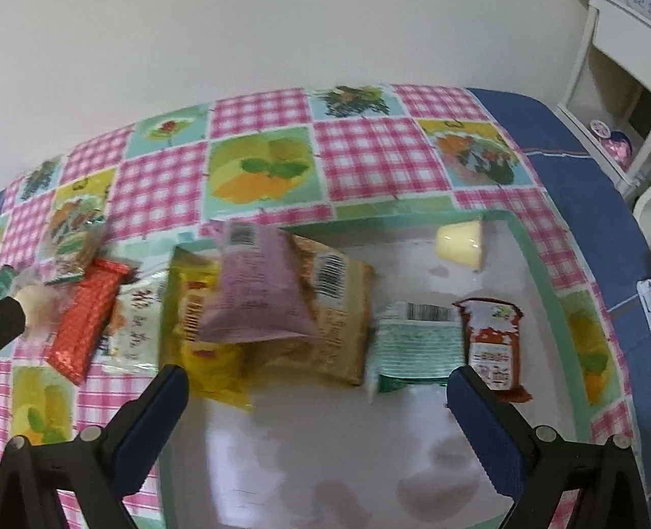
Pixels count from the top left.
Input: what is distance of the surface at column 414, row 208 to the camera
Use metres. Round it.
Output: Close to 0.28 metres.
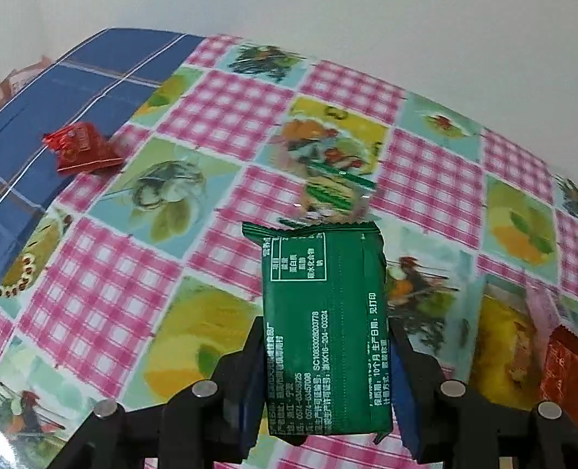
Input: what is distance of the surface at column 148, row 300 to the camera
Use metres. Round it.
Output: Close to 0.25 metres.
